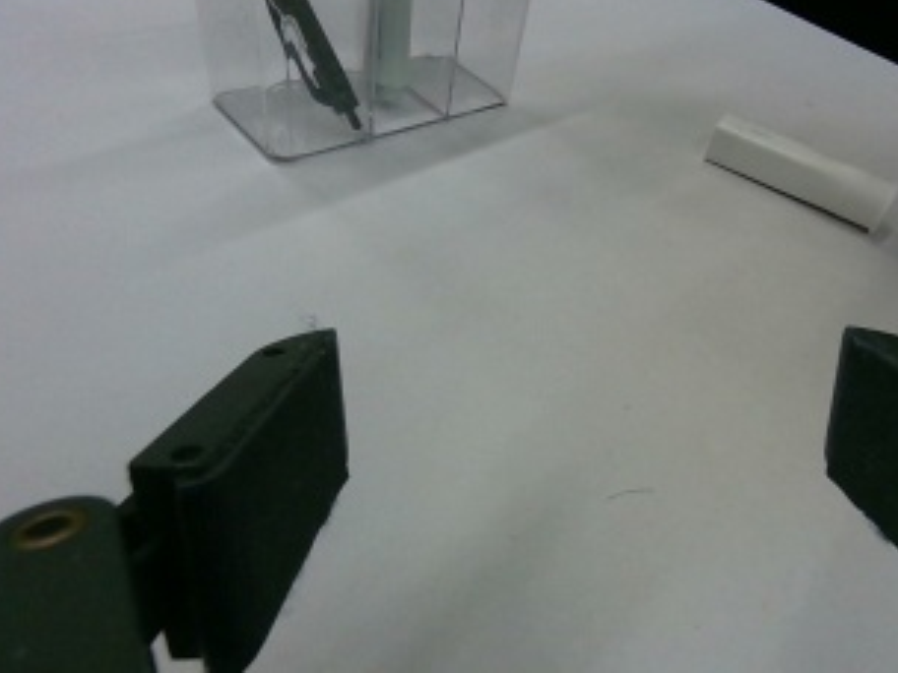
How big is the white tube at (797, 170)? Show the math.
Physical span ≈ 8.6 cm
Opposite edges: (716, 135), (887, 209)
Apparent span = sqrt((887 - 716)^2 + (209 - 135)^2) = 186 px
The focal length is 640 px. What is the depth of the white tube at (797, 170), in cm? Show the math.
Distance = focal length * physical span / apparent span = 640 * 8.6 / 186 = 29.6 cm
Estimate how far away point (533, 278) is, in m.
0.236
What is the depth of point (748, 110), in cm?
38.4
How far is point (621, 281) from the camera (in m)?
0.245
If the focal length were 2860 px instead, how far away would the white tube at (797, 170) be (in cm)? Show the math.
Distance = focal length * physical span / apparent span = 2860 * 8.6 / 186 = 132.2 cm
